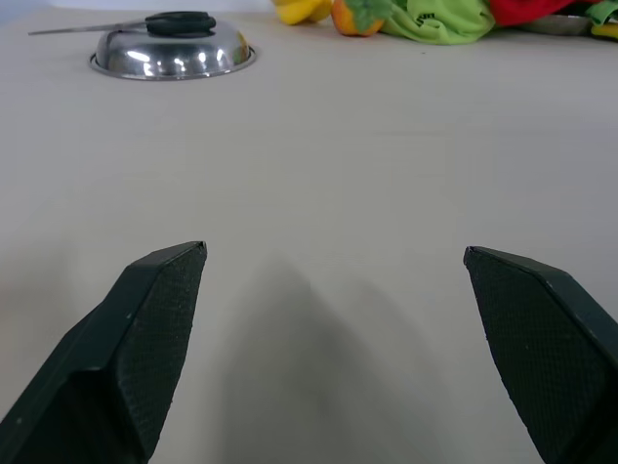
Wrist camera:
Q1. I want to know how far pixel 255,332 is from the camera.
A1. 119 millimeters

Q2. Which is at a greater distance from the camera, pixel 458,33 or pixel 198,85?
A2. pixel 458,33

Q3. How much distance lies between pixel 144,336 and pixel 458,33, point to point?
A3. 495 millimeters

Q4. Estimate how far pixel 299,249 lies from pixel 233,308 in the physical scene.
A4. 37 millimeters

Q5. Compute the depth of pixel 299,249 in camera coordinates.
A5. 151 millimeters

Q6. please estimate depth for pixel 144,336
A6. 66 millimeters

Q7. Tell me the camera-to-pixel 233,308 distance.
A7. 127 millimeters

